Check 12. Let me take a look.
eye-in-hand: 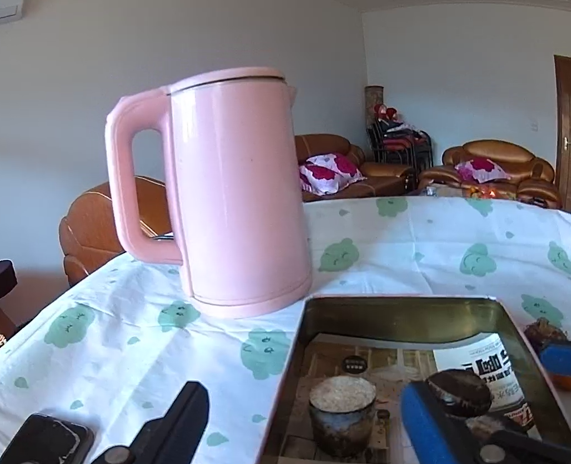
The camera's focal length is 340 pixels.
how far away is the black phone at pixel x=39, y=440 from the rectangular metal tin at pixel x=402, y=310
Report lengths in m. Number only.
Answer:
0.28
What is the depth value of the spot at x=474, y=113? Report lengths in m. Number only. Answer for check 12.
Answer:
3.62
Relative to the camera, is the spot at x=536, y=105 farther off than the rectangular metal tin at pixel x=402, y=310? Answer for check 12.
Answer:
Yes
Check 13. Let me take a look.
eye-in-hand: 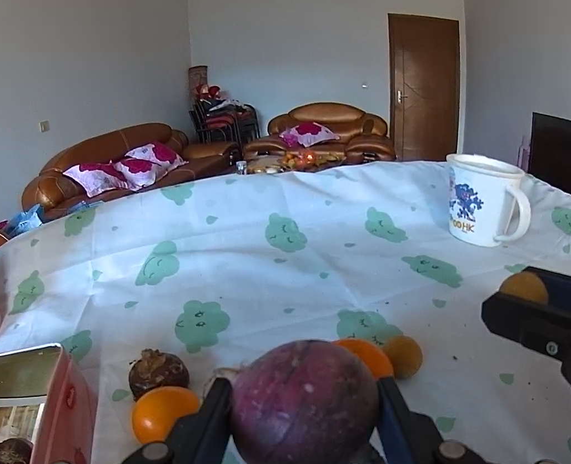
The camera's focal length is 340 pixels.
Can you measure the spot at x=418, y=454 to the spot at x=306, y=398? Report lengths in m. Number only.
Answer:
0.03
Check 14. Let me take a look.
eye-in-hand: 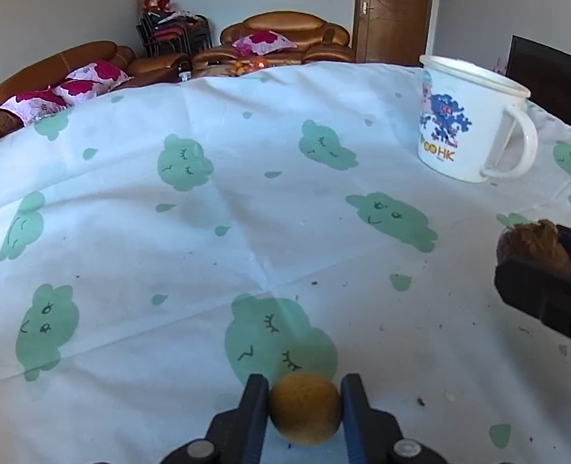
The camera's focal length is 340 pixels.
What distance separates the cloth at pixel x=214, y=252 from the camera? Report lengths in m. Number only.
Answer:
0.19
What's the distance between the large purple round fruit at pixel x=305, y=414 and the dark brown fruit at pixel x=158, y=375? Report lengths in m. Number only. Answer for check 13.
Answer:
0.13
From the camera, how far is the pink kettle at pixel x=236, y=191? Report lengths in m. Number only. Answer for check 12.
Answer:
0.29
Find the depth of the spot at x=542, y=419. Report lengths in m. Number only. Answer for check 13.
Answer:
0.14
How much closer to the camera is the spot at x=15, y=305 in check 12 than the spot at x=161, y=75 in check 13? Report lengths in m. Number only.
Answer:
2.01
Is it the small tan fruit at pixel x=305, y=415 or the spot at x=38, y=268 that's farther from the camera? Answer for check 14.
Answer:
spot at x=38, y=268
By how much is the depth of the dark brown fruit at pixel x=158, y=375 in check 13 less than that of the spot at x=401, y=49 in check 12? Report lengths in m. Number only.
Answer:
3.82
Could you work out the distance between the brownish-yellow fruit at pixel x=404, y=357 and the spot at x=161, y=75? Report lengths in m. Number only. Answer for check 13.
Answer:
4.31
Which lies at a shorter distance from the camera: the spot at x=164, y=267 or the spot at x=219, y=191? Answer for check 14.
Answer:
spot at x=164, y=267
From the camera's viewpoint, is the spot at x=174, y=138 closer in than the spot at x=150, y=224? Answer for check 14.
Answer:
No
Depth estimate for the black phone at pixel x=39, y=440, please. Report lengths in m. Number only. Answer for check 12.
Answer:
0.16
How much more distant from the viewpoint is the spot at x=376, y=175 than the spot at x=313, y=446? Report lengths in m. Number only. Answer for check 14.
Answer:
0.15
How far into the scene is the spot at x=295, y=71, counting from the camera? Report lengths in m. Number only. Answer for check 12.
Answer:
3.38
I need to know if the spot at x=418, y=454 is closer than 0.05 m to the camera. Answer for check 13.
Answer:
No
